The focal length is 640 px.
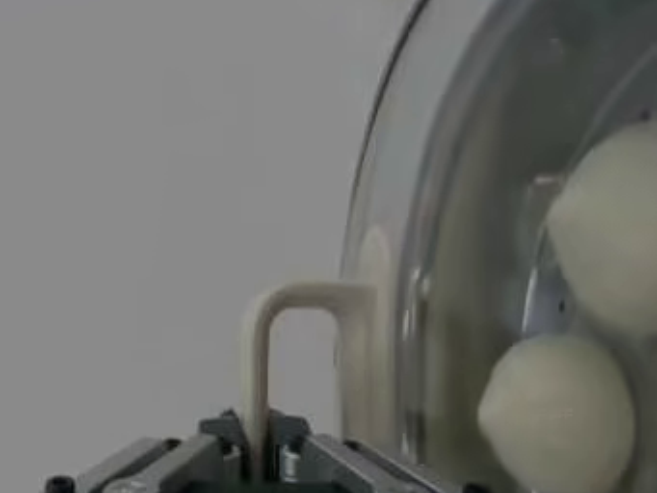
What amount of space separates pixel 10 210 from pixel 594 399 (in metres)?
0.451

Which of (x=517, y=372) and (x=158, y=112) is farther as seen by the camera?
(x=158, y=112)

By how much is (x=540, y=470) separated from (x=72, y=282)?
38.3 centimetres

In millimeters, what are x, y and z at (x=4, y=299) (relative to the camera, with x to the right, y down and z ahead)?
(-270, 44, 493)

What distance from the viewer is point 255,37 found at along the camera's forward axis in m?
0.578

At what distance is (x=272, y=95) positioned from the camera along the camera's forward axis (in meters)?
0.572

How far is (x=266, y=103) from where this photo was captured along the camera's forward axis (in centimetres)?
56.9

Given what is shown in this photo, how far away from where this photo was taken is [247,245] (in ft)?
1.780

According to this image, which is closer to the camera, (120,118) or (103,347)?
(103,347)

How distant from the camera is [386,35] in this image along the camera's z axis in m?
0.605

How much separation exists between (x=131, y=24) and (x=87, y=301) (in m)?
0.253

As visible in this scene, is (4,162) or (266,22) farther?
(266,22)

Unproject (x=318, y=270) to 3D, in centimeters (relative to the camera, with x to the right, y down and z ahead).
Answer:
(-1.0, 2.1, 55.1)

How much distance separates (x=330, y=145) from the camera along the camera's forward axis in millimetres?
574

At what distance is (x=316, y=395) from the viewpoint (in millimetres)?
536

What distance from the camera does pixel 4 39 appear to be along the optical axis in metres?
0.530

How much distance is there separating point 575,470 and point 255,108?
39.6cm
